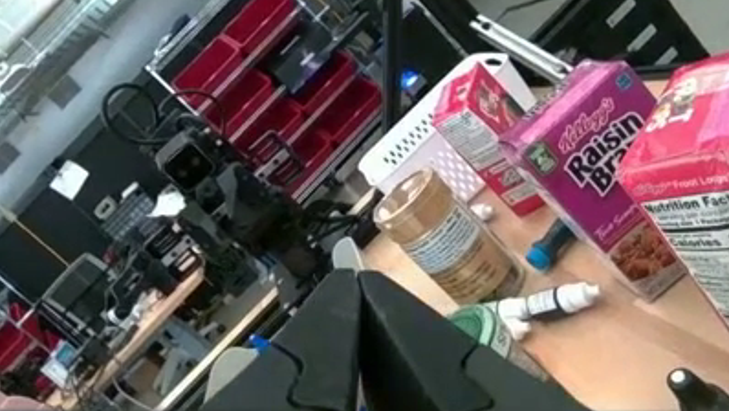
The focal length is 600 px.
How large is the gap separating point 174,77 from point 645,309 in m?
4.186

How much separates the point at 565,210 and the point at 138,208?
4333 mm

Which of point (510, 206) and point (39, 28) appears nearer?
point (510, 206)

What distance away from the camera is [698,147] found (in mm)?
214

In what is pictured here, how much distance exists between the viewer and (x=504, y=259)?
17.97 inches

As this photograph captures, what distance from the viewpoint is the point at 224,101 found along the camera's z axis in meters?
4.110

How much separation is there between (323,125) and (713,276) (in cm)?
409.4

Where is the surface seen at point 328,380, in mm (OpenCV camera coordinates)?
(-4, 19, 66)

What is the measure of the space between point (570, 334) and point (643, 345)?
51 millimetres

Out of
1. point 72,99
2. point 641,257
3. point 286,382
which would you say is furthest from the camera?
point 72,99

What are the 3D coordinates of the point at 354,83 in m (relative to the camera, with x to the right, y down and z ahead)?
(-0.085, -0.884, 4.304)

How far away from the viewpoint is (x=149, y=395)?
364.4 centimetres

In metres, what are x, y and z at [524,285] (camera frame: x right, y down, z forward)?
(0.118, 0.059, 0.456)

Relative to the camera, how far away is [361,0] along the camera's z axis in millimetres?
4244

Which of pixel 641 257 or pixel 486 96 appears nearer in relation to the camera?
pixel 641 257

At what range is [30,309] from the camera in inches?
160.68

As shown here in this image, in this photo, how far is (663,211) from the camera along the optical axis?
0.234 metres

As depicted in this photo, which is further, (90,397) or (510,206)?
(90,397)

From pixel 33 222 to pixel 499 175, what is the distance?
4419mm

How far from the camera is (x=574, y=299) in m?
0.384

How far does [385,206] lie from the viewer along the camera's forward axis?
0.469 metres

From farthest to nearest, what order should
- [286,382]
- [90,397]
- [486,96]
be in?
[90,397], [486,96], [286,382]

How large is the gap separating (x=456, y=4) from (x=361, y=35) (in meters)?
3.551
